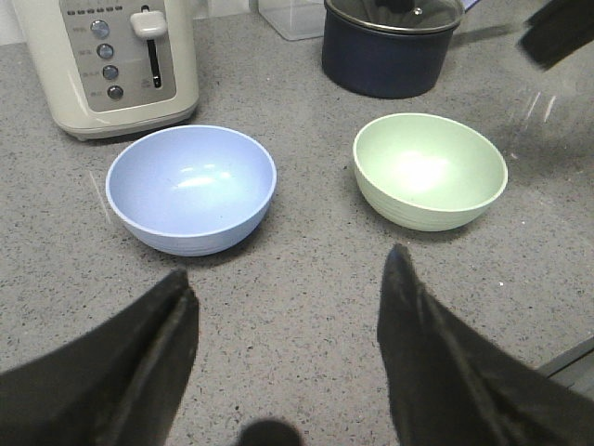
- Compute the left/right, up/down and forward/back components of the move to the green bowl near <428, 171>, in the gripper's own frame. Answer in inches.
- 5.4 inches right, 2.3 inches down, 13.6 inches forward.
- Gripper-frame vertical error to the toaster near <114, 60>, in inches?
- 1.9 inches up.
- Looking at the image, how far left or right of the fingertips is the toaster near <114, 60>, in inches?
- 6.2 inches left.
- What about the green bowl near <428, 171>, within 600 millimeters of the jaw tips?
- Yes.
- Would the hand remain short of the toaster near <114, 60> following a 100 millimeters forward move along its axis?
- Yes.
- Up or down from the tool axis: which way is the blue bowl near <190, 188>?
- Down.
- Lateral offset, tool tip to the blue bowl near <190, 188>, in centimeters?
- 9.3 centimeters left.
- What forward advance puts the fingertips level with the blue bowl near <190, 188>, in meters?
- 0.302 meters.
